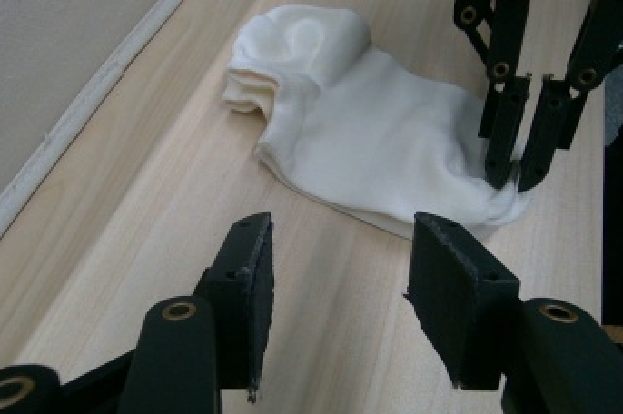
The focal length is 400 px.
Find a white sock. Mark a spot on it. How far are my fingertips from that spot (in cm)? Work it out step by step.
Where the fingertips would meet: at (342, 244), depth ~ 11.4 cm
White sock: at (360, 137), depth ~ 19.3 cm
Forward = object depth - fingertip depth = 19.3 - 11.4 = 7.9 cm
Right of the fingertips ~ 1.6 cm
Down from the fingertips ~ -4.7 cm
Straight-line distance = sqrt(forward**2 + right**2 + down**2) = sqrt(7.9**2 + 1.6**2 + (-4.7)**2) = 9.3 cm
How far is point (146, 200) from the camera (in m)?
0.173
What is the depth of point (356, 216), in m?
0.175
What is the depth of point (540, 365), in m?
0.060
